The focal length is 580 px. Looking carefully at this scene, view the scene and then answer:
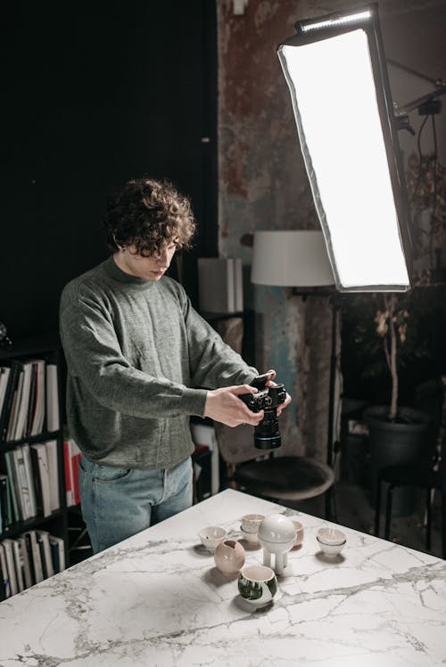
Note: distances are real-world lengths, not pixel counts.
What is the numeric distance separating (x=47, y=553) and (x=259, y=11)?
10.3 feet

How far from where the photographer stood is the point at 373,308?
379 cm

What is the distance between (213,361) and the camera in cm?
193

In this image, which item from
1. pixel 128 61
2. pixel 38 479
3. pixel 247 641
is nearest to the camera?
pixel 247 641

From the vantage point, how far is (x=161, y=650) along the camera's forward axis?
3.84 feet

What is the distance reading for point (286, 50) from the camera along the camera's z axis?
1085mm

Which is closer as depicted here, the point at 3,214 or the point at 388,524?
the point at 3,214

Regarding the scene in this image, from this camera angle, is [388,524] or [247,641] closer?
[247,641]

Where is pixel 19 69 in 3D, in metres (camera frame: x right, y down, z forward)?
(-0.90, -1.17, 2.54)

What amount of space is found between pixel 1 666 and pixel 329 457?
2758 mm

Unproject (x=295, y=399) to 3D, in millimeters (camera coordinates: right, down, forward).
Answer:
(459, 417, 3639)

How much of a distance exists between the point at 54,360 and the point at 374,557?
1.53 m

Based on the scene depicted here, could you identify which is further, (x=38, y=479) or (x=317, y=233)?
(x=317, y=233)

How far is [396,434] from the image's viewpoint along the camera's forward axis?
3.48 metres

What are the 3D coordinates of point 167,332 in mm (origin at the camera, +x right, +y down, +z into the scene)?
(-183, -3, 1889)

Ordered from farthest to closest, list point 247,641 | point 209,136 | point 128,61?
point 209,136
point 128,61
point 247,641

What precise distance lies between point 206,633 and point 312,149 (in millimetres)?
1048

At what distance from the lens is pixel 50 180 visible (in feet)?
8.94

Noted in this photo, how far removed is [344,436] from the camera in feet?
13.4

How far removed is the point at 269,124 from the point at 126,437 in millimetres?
2418

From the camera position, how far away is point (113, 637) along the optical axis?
1207 millimetres

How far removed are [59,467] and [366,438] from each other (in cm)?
224

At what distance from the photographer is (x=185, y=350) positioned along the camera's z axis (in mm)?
1973
